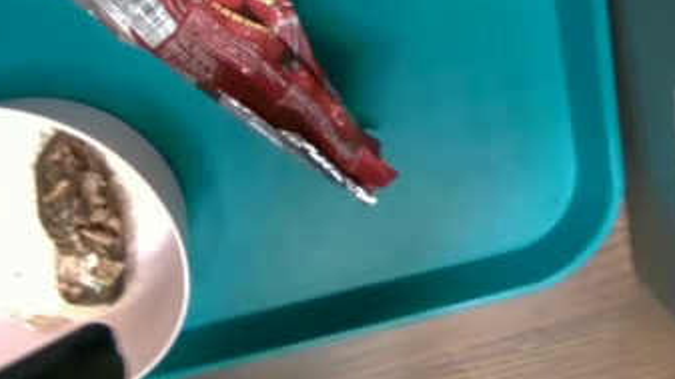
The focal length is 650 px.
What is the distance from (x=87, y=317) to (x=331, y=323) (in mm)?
100

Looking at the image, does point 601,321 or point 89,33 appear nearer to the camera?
point 89,33

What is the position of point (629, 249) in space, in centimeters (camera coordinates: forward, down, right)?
(29.2, 2.9, 13.7)

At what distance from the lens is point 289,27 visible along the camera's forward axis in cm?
21.9

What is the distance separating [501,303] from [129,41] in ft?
0.643

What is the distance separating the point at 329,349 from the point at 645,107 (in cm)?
18.0

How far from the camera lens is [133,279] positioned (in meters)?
0.276

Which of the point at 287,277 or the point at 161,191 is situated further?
the point at 287,277

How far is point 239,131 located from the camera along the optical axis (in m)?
0.268

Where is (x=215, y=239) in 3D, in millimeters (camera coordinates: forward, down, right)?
(289, 21, -51)

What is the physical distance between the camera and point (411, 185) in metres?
0.277

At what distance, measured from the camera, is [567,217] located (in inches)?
11.00

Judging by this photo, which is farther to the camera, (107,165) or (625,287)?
(625,287)

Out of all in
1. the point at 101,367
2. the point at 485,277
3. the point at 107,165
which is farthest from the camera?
the point at 485,277

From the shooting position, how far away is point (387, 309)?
0.956 feet

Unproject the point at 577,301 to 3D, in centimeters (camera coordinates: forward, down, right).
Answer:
(30.4, 5.4, 11.5)

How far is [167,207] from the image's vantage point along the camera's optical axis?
0.231 m

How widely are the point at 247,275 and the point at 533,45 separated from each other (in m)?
0.157

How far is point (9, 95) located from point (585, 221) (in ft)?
0.777

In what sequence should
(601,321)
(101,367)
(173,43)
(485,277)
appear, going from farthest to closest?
1. (601,321)
2. (485,277)
3. (173,43)
4. (101,367)

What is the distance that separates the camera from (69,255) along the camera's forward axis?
0.876 ft

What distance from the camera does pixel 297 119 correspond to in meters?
0.235

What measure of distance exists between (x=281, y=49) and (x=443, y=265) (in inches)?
4.98
